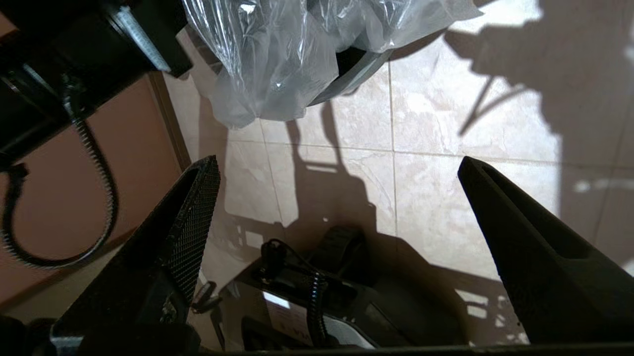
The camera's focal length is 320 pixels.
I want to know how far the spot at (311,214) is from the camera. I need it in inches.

29.8 inches

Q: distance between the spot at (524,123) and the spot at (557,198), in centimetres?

12.5 centimetres

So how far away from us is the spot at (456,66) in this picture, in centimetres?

46.4 centimetres

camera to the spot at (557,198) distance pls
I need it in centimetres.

46.6 centimetres

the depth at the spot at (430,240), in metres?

0.614 metres

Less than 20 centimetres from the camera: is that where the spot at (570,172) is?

No

